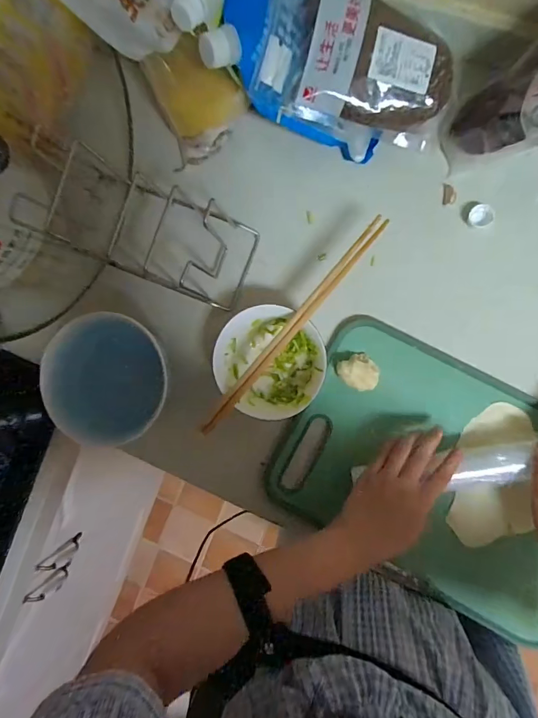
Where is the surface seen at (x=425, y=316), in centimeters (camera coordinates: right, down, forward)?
(18.9, -5.1, 48.7)

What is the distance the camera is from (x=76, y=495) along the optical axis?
0.709m

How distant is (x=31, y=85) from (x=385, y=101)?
16.36 inches

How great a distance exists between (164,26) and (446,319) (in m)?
0.416

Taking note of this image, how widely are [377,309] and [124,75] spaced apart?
1.244 feet

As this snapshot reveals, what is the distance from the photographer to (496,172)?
1.443 feet

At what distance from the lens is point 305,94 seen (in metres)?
0.407

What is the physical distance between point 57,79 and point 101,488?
660mm

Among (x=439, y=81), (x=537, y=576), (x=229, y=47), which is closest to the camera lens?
(x=229, y=47)

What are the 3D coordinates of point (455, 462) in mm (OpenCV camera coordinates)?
(192, 106, 414)

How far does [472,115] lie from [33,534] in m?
0.746

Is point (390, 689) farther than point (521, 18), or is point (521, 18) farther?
point (521, 18)

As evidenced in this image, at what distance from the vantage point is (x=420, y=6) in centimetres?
42.2

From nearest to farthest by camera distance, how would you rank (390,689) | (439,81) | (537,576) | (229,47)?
(390,689)
(229,47)
(439,81)
(537,576)

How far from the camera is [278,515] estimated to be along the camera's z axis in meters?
0.493

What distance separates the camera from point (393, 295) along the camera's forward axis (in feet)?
1.601

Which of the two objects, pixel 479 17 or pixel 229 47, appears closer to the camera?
pixel 229 47

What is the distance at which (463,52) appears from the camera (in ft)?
1.433

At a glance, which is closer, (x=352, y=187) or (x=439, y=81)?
(x=439, y=81)

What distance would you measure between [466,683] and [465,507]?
0.164 meters

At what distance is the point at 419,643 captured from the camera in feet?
1.235

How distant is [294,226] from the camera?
494 mm

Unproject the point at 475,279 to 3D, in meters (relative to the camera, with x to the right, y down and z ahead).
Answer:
(0.239, -0.092, 0.466)
